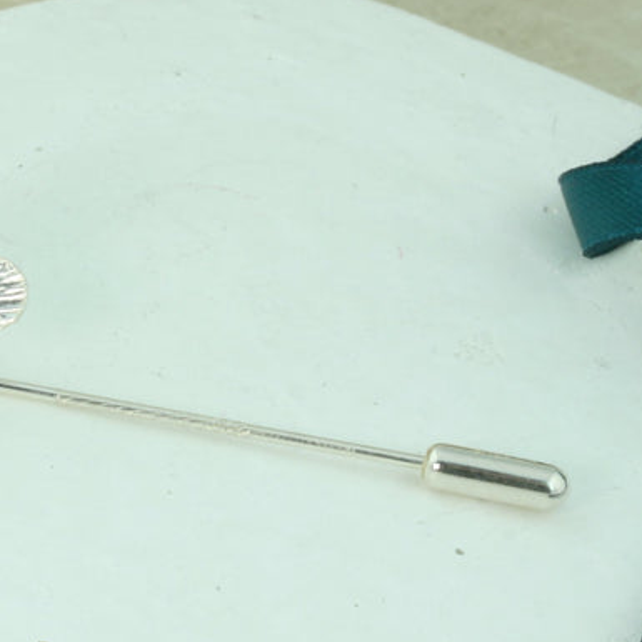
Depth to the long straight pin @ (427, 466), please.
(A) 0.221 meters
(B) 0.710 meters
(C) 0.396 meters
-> (A)
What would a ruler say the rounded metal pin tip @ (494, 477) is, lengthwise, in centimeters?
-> 1.1 centimeters
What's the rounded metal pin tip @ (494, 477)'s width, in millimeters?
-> 3 millimeters
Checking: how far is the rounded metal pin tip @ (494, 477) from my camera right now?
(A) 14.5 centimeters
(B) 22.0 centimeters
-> (B)
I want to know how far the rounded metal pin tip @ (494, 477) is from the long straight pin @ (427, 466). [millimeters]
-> 5 millimeters
